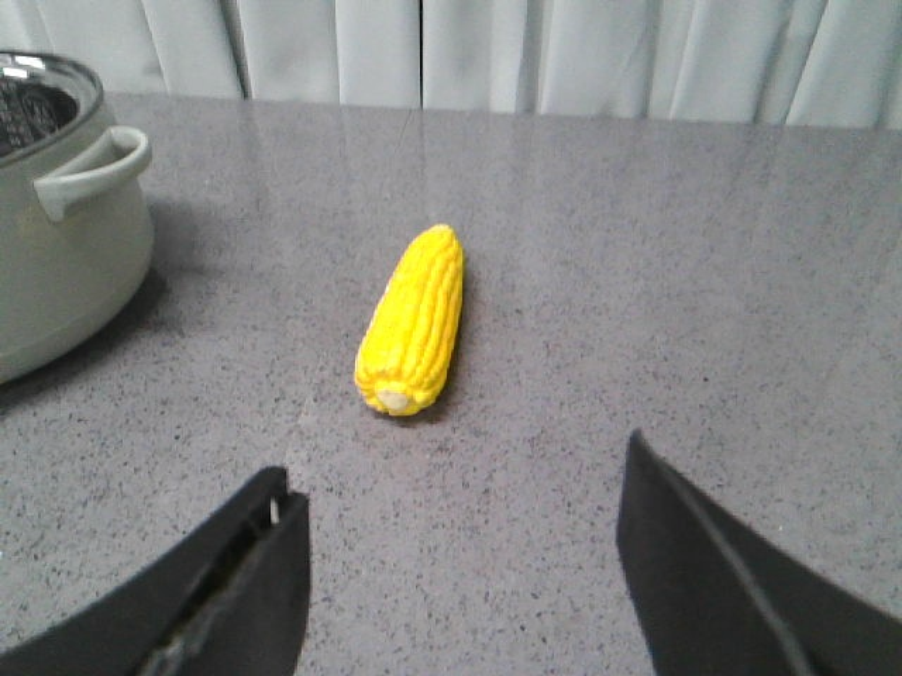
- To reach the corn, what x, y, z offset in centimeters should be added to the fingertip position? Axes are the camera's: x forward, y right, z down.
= (26.5, -2.4, -2.1)
